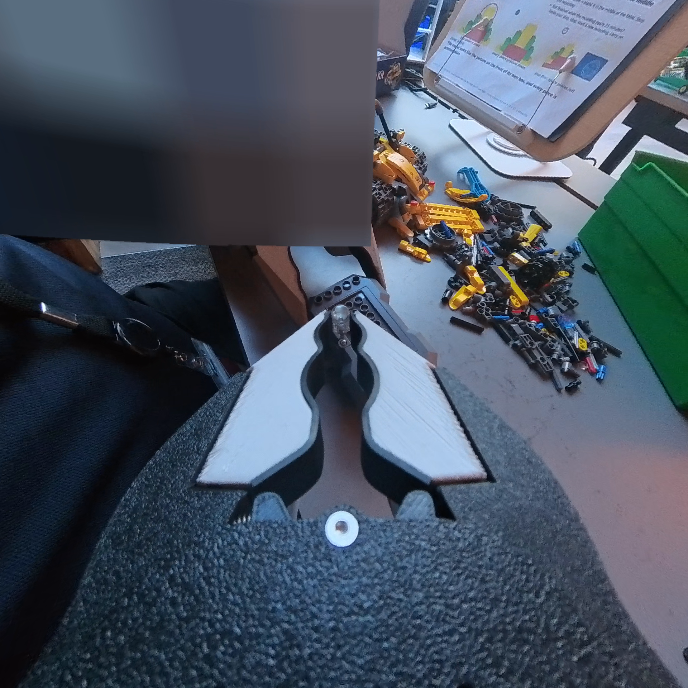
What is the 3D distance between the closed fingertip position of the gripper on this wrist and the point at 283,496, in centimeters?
9.9

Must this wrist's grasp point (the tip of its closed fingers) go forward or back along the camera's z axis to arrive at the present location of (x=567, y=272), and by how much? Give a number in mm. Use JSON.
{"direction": "forward", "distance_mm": 190}

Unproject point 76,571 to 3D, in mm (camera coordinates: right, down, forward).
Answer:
(-118, 100, 127)

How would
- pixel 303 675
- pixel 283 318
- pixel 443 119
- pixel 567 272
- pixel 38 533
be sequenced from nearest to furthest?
pixel 303 675 → pixel 38 533 → pixel 283 318 → pixel 567 272 → pixel 443 119

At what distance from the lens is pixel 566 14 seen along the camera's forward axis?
38.3 centimetres

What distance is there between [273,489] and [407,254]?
0.303 metres

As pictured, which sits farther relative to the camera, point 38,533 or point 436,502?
point 38,533

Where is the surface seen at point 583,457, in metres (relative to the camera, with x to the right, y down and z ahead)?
(0.177, 0.084, 0.213)

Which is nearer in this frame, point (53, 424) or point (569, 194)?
point (53, 424)

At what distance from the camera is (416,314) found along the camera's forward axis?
271 millimetres

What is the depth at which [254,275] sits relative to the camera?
0.266 m

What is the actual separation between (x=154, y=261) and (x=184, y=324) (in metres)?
1.079

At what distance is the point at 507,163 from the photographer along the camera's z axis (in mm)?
514

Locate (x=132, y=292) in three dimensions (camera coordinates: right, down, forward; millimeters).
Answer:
(-238, -58, 325)

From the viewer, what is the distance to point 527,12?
1.355ft

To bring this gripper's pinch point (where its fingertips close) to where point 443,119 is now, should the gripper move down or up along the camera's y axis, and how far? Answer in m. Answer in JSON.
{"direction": "up", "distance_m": 0.460}

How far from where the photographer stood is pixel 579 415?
0.768ft

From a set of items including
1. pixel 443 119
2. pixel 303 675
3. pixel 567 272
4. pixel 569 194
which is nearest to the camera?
pixel 303 675

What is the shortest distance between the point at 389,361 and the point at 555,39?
0.578 meters

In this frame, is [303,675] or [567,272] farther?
[567,272]

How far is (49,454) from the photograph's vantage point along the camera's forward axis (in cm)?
12.8

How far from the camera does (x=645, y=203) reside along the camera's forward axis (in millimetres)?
309

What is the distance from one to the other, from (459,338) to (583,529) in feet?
0.714

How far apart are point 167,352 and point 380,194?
0.247 meters

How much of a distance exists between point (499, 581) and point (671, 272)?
38.0cm

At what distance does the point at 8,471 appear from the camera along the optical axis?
11.5 centimetres

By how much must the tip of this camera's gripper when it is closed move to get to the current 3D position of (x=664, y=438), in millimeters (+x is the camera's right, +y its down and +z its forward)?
(260, 90, 81)
